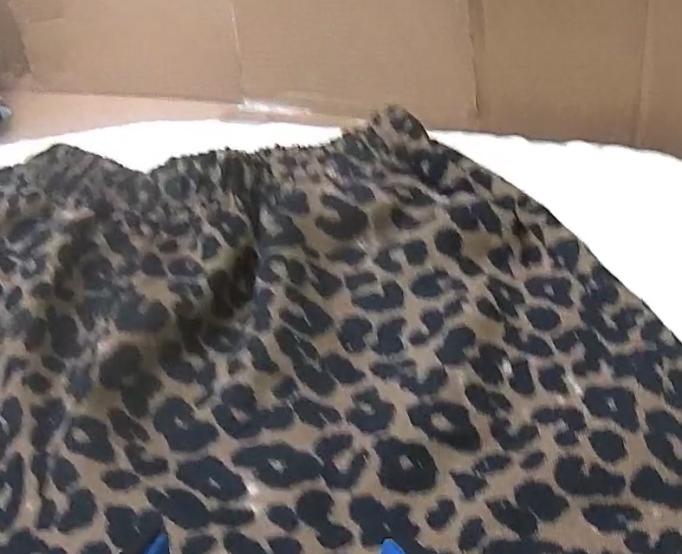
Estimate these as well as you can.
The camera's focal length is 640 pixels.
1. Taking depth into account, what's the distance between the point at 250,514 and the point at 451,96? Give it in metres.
0.377
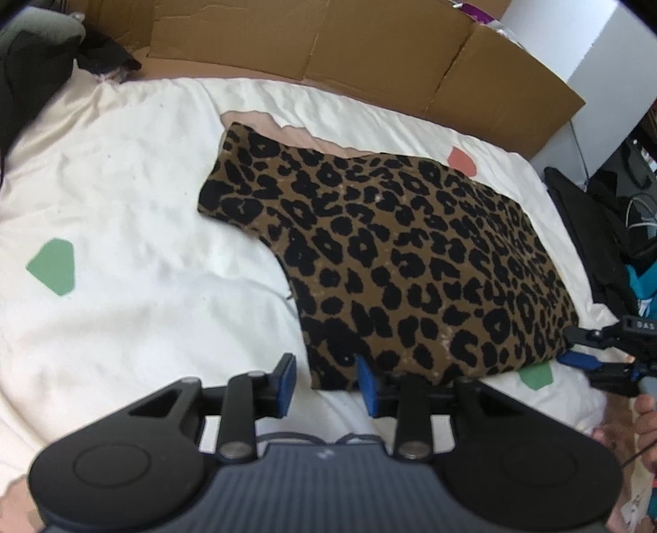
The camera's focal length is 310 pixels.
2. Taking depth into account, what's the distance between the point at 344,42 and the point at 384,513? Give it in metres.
0.562
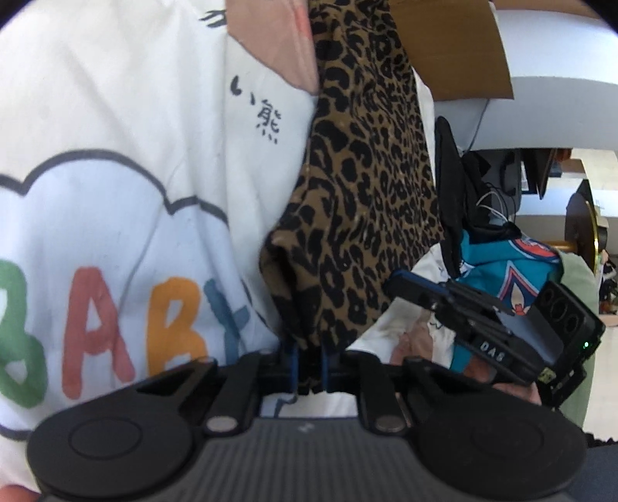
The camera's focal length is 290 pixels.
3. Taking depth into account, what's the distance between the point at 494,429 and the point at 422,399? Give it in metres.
0.026
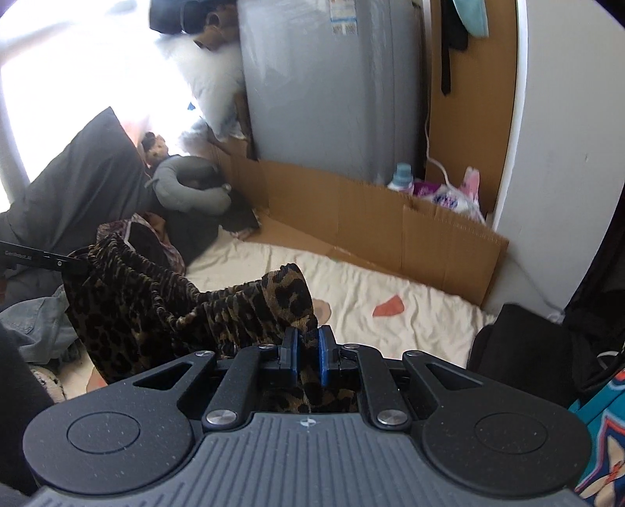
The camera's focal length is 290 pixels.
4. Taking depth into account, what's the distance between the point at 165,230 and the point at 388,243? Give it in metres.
0.713
